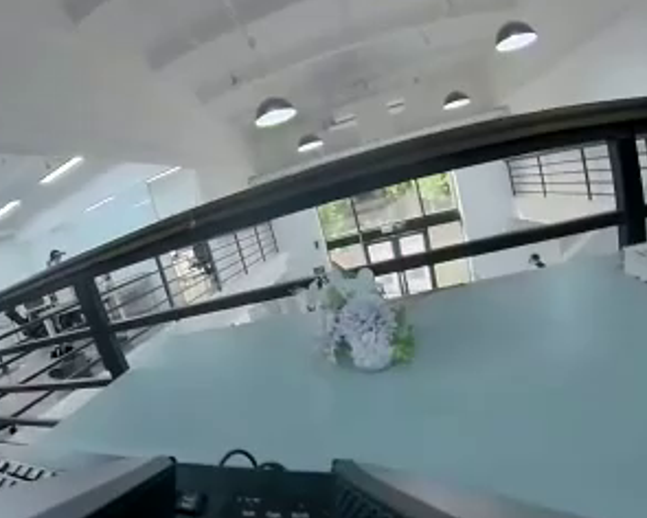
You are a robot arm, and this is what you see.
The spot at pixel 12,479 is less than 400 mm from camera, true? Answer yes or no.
Yes
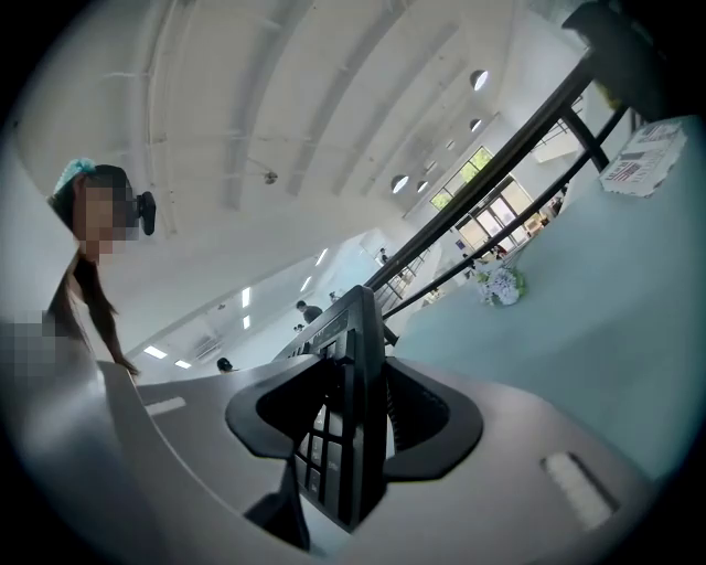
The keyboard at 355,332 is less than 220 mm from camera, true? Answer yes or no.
Yes
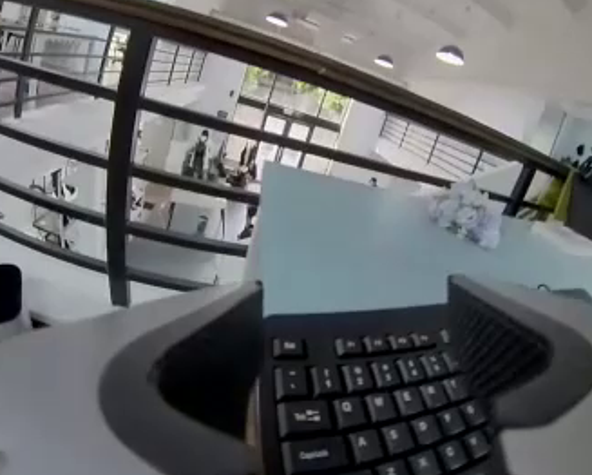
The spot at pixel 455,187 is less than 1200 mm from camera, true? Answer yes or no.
Yes
